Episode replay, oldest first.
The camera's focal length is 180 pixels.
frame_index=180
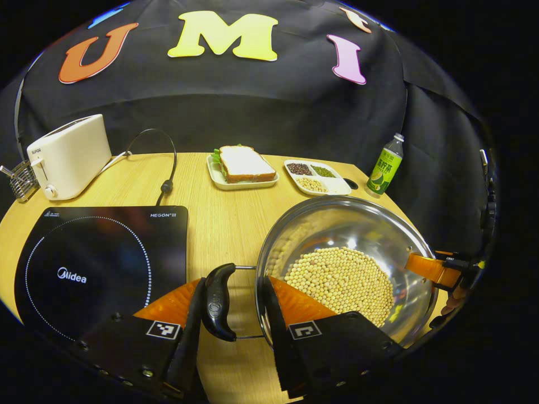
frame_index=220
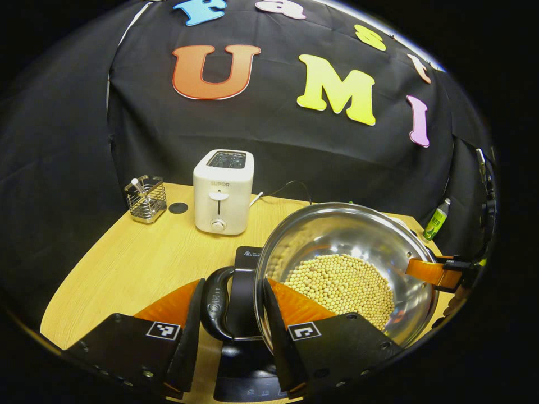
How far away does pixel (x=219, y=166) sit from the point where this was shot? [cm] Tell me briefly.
From the lens, pixel (x=219, y=166) is about 34.5 cm away.
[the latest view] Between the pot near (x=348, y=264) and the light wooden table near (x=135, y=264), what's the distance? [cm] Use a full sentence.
A straight line from the pot near (x=348, y=264) to the light wooden table near (x=135, y=264) would be 35.9 cm long.
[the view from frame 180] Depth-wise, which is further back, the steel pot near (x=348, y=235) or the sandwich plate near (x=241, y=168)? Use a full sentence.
From the camera's viewpoint, the farther of the steel pot near (x=348, y=235) and the sandwich plate near (x=241, y=168) is the sandwich plate.
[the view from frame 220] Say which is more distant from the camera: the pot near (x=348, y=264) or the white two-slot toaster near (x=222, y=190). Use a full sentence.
Of the pot near (x=348, y=264) and the white two-slot toaster near (x=222, y=190), the more distant from the viewpoint is the white two-slot toaster.
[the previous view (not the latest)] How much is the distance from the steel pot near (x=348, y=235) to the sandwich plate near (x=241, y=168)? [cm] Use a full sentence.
In the real scene, the steel pot near (x=348, y=235) and the sandwich plate near (x=241, y=168) are separated by 23.6 cm, point to point.
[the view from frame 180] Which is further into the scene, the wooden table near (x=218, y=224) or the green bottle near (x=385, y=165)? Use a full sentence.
Of the wooden table near (x=218, y=224) and the green bottle near (x=385, y=165), the more remote from the camera is the green bottle.
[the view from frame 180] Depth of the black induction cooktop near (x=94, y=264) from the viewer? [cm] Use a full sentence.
Looking through the camera, the black induction cooktop near (x=94, y=264) is about 10.6 cm away.
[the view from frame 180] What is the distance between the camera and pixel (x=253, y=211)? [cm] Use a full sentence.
The estimated depth of pixel (x=253, y=211) from the camera is 29.7 cm.
